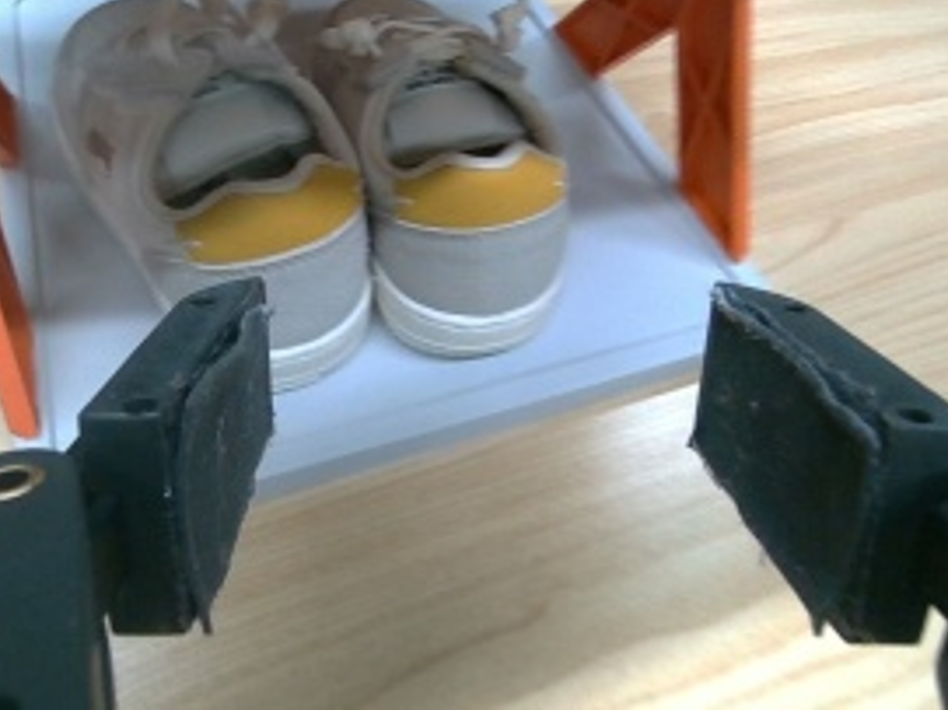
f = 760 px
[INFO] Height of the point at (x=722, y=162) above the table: 0.036 meters
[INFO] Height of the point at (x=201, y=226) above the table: 0.067 meters
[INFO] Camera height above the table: 0.207 meters
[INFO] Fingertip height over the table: 0.114 meters
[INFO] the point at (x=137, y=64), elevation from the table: 0.071 meters
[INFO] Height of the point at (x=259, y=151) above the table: 0.061 meters
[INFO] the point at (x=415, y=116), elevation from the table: 0.069 meters
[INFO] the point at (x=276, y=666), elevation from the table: 0.000 meters
